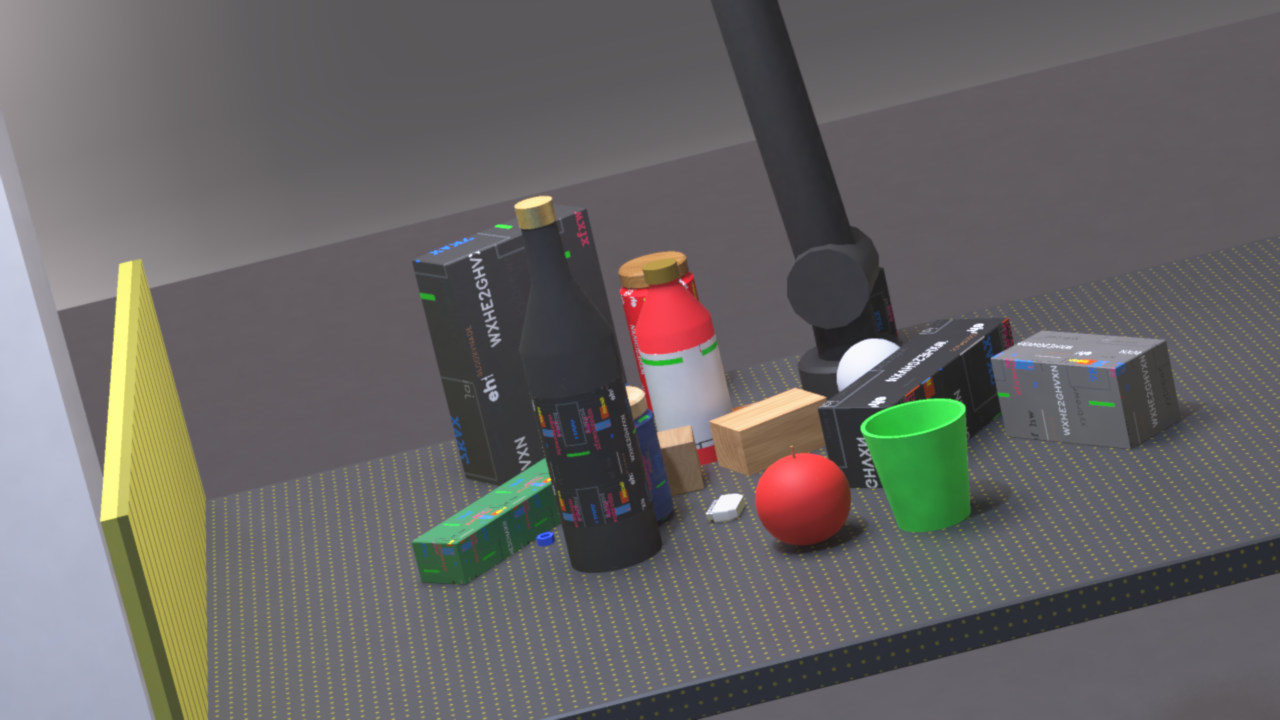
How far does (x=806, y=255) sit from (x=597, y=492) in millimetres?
374

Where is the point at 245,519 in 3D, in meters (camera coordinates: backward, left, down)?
(-3.470, 0.351, 0.142)

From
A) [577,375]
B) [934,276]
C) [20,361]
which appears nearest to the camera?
[577,375]

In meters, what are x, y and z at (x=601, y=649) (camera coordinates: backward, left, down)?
(-2.960, 0.029, 0.219)

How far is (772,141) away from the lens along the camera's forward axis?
11.009 feet

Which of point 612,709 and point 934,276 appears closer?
point 612,709

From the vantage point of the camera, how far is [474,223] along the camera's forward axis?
7718 millimetres

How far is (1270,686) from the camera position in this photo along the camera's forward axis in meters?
4.668

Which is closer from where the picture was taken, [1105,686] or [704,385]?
[704,385]

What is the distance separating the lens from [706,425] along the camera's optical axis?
10.897 ft

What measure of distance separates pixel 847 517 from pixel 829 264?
358 mm

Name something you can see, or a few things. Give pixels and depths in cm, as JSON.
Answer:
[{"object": "cup", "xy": [922, 462], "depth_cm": 302.2}, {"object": "bottle", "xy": [681, 358], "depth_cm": 330.3}]

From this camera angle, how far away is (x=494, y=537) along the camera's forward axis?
319.7 cm

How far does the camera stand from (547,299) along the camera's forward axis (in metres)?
3.077

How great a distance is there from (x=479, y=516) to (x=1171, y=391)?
1.882 feet

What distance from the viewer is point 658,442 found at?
320.4 cm

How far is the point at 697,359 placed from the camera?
10.848ft

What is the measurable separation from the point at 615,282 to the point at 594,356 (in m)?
3.988
